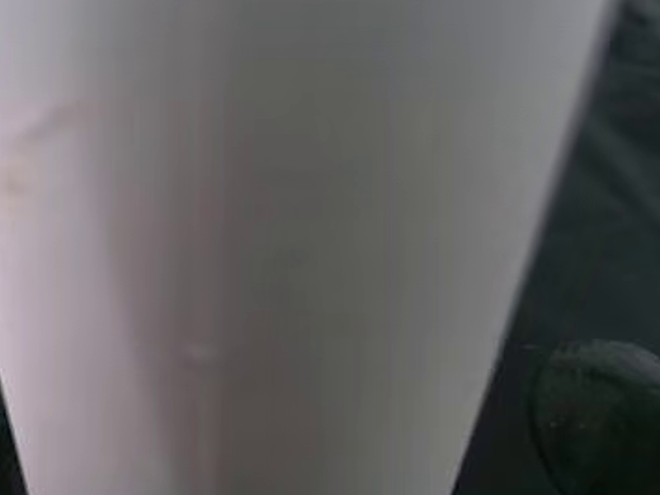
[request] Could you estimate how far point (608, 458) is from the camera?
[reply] 80 mm
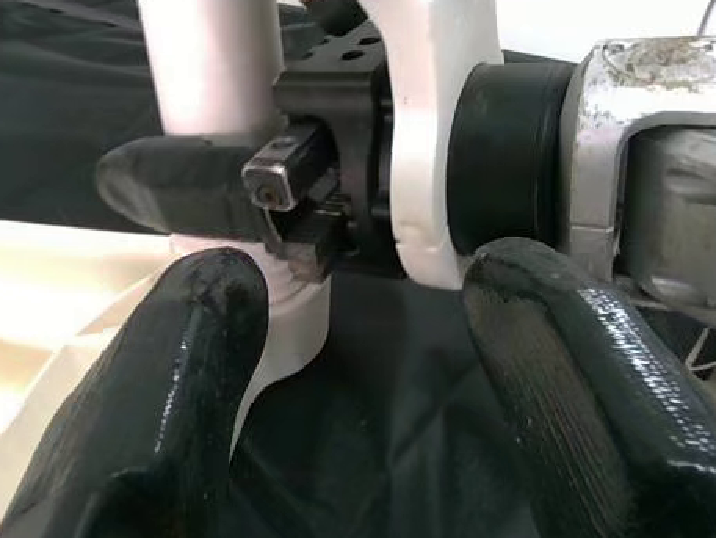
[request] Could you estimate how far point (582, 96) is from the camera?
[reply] 113 mm
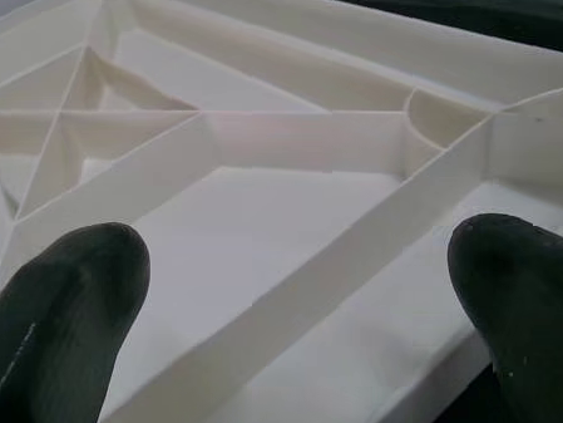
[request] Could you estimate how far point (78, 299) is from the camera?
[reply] 70 mm
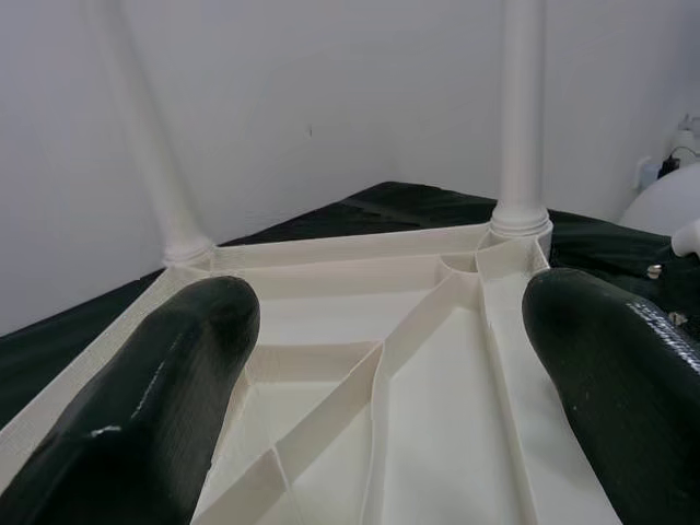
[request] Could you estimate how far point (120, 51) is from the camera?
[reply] 350 mm
